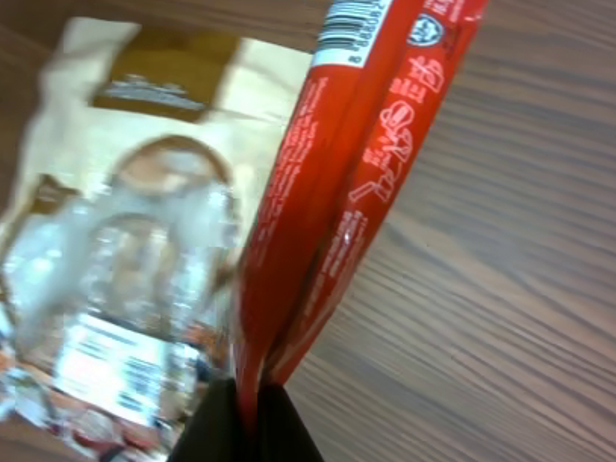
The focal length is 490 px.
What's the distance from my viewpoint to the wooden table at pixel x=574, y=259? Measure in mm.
243 mm.
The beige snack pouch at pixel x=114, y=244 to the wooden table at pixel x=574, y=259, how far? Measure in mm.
218 mm.
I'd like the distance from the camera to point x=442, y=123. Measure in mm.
257 mm.
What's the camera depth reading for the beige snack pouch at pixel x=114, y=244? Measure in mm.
230 mm.
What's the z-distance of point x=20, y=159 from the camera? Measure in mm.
270 mm.
